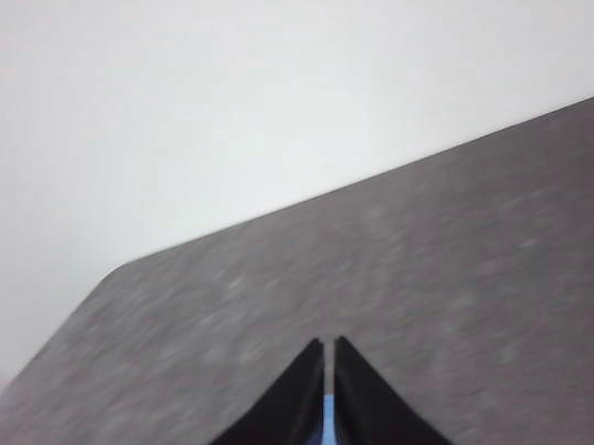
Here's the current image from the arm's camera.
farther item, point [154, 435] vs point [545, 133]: Point [545, 133]
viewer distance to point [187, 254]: 925 mm
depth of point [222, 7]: 712 mm
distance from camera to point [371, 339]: 483 mm
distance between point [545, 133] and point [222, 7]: 466 mm
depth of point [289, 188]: 849 mm
